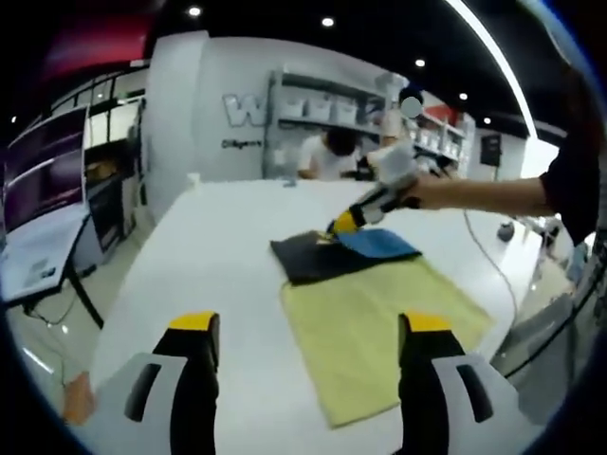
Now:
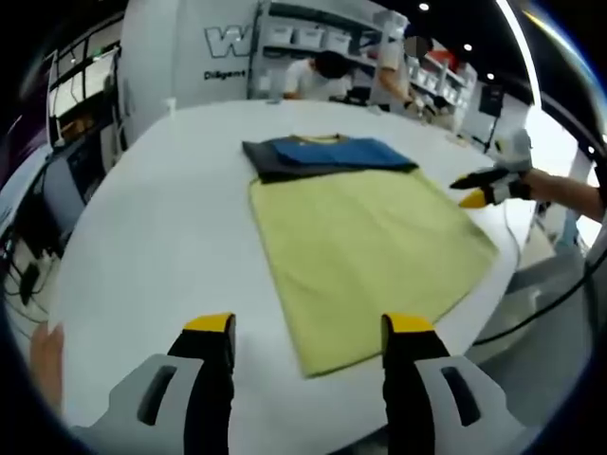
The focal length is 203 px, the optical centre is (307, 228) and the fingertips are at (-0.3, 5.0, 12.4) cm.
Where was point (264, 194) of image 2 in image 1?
[294, 297]
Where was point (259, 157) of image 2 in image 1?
[287, 259]
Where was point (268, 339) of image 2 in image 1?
[300, 405]
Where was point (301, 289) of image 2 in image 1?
[328, 372]
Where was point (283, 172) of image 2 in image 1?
[309, 276]
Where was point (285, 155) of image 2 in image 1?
[309, 256]
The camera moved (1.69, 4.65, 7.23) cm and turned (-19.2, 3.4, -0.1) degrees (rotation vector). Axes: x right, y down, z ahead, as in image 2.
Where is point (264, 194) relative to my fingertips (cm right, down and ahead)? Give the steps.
In image 1: (294, 297)
Lens distortion: too large to triangulate
Estimated depth ~ 25.8 cm
Right of the camera ~ -5.7 cm
Down from the camera ~ -4.3 cm
Offset = (right, down, depth) - fingertips = (-5.7, -4.3, 25.8) - (-0.3, 5.0, 12.4) = (-5.4, -9.3, 13.4) cm
Between the fingers? no
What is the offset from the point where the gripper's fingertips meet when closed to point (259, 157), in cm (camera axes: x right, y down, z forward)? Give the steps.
In image 1: (287, 259)
Lens distortion: too large to triangulate
Estimated depth ~ 31.2 cm
Right of the camera ~ -7.9 cm
Down from the camera ~ -11.5 cm
Offset = (right, down, depth) - fingertips = (-7.9, -11.5, 31.2) - (-0.3, 5.0, 12.4) = (-7.6, -16.5, 18.8) cm
Between the fingers? no
